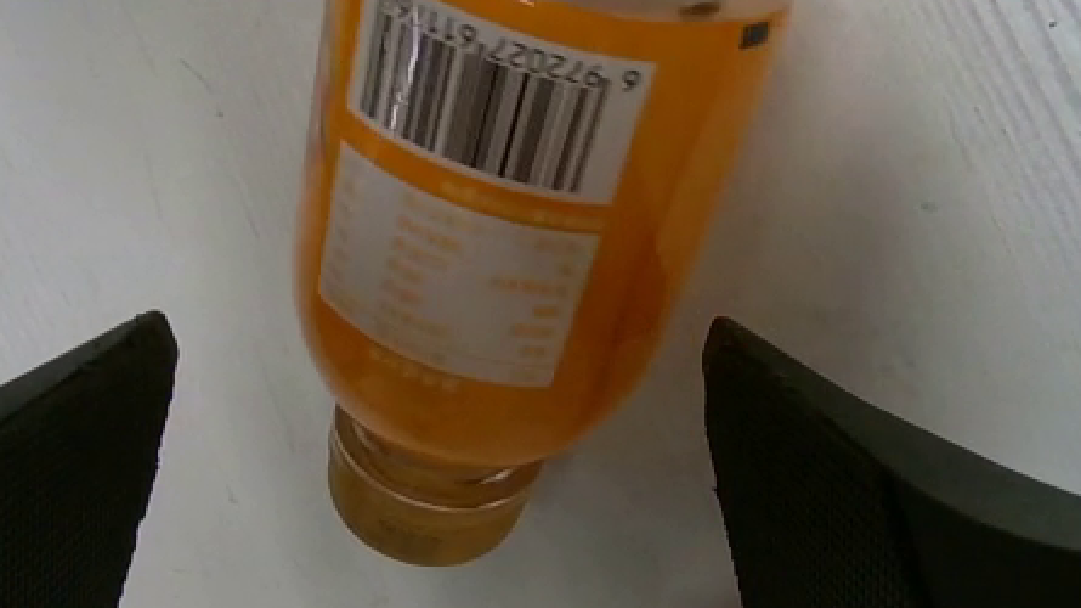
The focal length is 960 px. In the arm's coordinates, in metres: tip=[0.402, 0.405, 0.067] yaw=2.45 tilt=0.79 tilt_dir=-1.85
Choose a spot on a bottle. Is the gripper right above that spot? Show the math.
Bottle: pixel (550, 40)
Where the gripper would land: (436, 336)
Gap right in the image: about 0.028 m
Gap up in the image: about 0.045 m
Image right, in the arm's axes = (cos(yaw), sin(yaw)) = (cos(2.45), sin(2.45)) = (-0.770, 0.638)
Image up, in the arm's axes = (-sin(yaw), cos(yaw)) = (-0.638, -0.770)
Move = gap right * image right + gap up * image up = 0.028 * (-0.770, 0.638) + 0.045 * (-0.638, -0.770) = (-0.050, -0.017) m
New position = tip + move = (0.402, 0.405) + (-0.050, -0.017) = (0.352, 0.388) m
Length of the move = sqrt((-0.050)^2 + (-0.017)^2) = 0.053 m
Lined up (within 0.02 m)? 0.053 >= 0.02, so no
